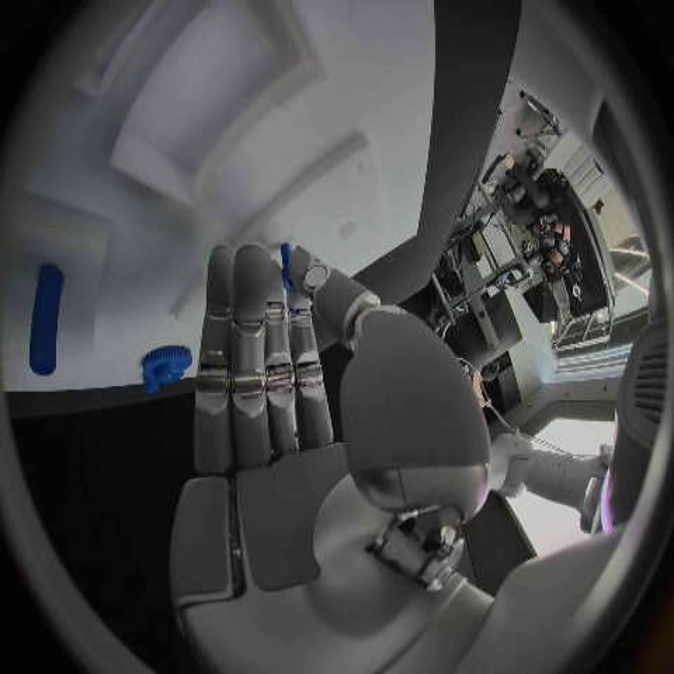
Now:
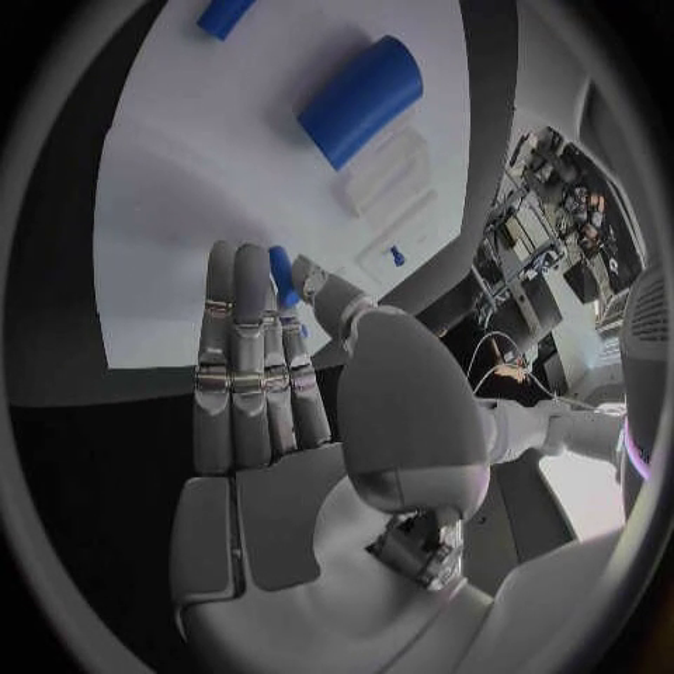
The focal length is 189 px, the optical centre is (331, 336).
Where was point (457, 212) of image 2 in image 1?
[412, 198]
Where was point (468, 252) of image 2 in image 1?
[428, 260]
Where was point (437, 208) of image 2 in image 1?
[375, 180]
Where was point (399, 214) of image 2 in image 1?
[291, 178]
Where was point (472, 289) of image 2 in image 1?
[431, 299]
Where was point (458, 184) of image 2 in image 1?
[414, 145]
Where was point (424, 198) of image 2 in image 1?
[344, 153]
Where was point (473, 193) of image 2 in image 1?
[441, 173]
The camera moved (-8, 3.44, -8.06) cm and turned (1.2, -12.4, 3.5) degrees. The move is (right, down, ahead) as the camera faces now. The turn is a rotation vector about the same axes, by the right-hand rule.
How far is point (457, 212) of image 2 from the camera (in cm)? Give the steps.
In image 1: (412, 198)
Lens distortion: too large to triangulate
Estimated depth: about 22.3 cm
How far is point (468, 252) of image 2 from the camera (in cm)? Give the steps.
In image 1: (428, 260)
Lens distortion: too large to triangulate
Estimated depth: about 39.2 cm
